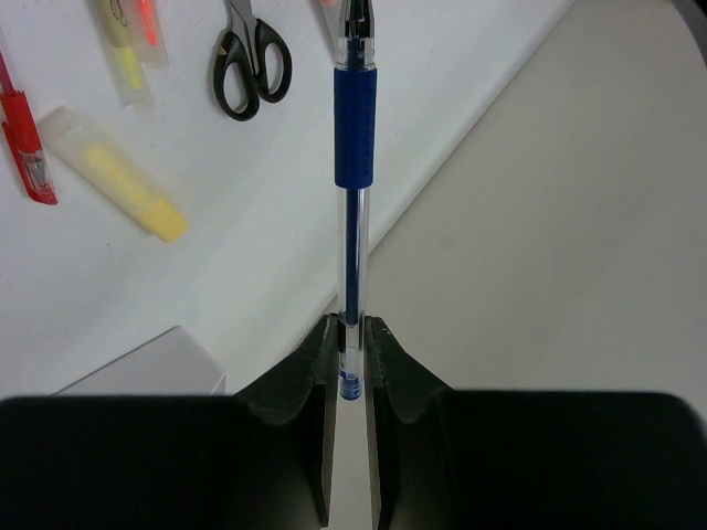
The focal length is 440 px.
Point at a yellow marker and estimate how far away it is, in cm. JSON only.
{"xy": [70, 133], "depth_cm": 23.5}
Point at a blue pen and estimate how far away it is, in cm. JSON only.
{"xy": [355, 74], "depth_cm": 10.0}
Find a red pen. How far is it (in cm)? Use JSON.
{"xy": [18, 126], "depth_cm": 20.9}
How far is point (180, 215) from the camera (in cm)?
31.7
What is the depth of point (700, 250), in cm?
55.9
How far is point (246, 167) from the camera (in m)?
0.36
